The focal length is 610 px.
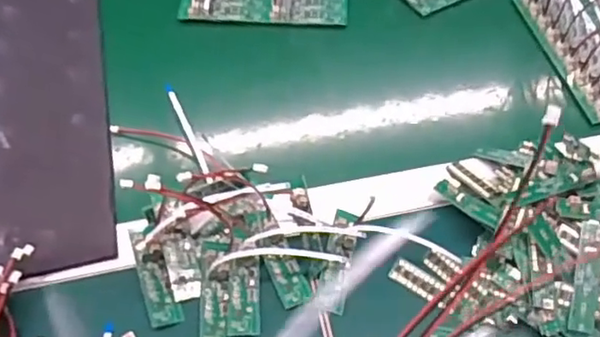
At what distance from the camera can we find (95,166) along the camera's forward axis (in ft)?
1.741

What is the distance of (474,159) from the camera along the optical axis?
516 millimetres

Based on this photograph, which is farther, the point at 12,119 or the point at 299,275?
the point at 12,119

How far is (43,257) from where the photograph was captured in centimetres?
46.5

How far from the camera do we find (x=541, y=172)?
0.474 metres

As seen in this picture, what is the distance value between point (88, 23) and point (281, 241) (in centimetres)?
32.6

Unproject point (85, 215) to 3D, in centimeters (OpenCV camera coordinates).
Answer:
(-16.5, 3.7, 49.7)

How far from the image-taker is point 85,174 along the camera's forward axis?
1.727 ft

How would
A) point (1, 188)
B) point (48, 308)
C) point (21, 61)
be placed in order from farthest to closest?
point (21, 61)
point (1, 188)
point (48, 308)

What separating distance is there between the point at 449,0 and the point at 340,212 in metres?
0.300

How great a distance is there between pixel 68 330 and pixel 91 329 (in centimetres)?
1.6

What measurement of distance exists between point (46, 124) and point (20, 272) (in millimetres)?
158

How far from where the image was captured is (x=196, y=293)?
0.453 metres

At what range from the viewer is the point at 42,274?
18.12 inches

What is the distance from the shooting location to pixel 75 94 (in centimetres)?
58.4

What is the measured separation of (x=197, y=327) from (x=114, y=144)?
18.9 cm

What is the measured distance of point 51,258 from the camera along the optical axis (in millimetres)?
468

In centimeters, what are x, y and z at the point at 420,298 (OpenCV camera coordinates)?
(9.0, 9.6, 43.5)

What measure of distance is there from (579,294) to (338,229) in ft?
0.604

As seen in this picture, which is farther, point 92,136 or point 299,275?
point 92,136

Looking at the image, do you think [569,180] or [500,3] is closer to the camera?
[569,180]

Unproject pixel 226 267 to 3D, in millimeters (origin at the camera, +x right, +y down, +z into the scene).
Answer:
(-54, 74, 460)

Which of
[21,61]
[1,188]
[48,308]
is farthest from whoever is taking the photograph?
[21,61]
